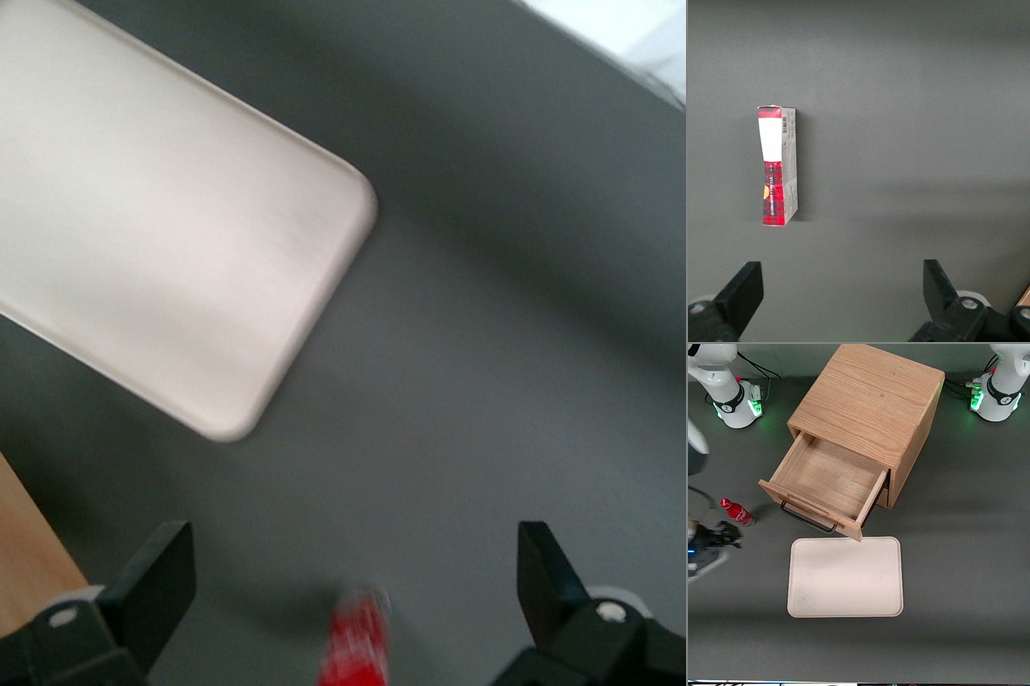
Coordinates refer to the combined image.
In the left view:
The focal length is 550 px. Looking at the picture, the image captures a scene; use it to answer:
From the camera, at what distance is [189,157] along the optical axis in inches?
19.67

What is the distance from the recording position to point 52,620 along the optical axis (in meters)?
0.101

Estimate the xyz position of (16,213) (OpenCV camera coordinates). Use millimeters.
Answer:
(-297, -118, 521)

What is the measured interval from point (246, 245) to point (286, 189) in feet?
0.200

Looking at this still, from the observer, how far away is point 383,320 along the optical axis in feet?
1.612

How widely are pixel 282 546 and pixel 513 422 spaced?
0.243 m

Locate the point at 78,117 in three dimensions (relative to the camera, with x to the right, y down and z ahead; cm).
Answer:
(-23.6, -20.2, 50.8)

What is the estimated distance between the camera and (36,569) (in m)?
0.255

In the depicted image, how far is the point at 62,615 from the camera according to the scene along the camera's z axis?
0.103 m

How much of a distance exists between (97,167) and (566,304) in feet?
1.430

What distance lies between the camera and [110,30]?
1.634 ft

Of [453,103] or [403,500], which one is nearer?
[453,103]

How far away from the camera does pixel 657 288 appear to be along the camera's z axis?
46.3 cm

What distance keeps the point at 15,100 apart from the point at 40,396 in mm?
269

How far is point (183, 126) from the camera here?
1.633 ft

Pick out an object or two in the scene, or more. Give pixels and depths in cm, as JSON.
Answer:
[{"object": "red bottle", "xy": [358, 645], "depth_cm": 41.8}]

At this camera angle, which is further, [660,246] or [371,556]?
[371,556]
